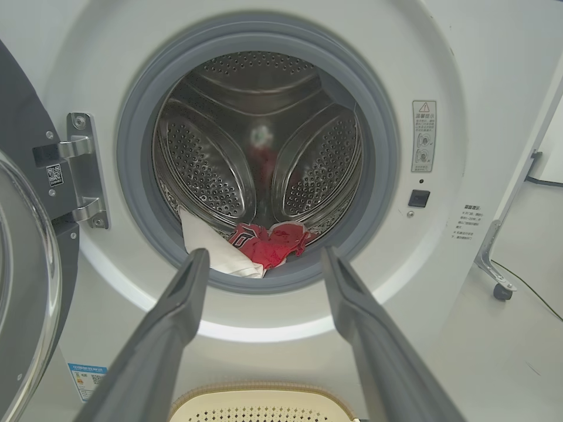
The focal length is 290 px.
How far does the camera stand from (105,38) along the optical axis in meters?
0.249

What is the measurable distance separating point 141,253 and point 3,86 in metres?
0.227

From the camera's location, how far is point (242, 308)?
0.355 metres

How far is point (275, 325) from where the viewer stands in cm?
37.0

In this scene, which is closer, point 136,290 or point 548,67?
point 548,67

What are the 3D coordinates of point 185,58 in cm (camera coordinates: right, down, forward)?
(-9.1, -14.6, 26.2)

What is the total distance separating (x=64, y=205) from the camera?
274 mm

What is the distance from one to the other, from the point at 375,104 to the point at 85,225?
35.0cm

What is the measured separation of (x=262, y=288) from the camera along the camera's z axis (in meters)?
0.337

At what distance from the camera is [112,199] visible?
326 millimetres

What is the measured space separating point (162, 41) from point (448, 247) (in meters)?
0.355

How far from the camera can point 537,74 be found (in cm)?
25.7

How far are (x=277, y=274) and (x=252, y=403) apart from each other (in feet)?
0.676

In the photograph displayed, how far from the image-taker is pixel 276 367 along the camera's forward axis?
394 millimetres

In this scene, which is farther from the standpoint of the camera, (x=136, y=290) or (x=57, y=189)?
(x=136, y=290)

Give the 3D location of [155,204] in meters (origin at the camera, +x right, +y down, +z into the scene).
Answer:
(-0.156, -0.008, 0.345)

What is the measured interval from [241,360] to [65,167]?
31.0 cm

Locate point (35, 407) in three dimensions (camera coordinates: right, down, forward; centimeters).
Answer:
(-38.6, 31.2, 41.3)

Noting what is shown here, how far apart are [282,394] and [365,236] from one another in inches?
10.60

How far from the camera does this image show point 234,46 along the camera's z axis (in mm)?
261
